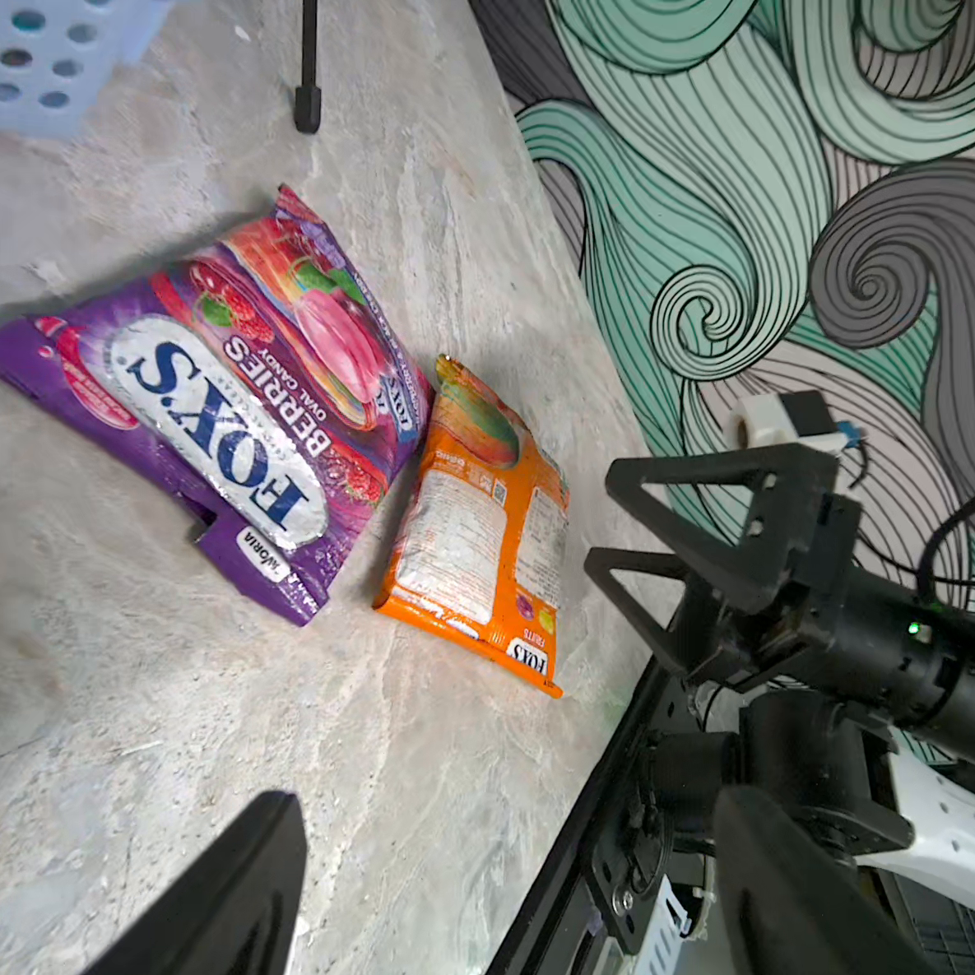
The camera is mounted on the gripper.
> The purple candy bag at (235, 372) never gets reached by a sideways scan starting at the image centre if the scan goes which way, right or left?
right
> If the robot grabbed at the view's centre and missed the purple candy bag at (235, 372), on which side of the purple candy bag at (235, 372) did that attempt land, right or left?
right
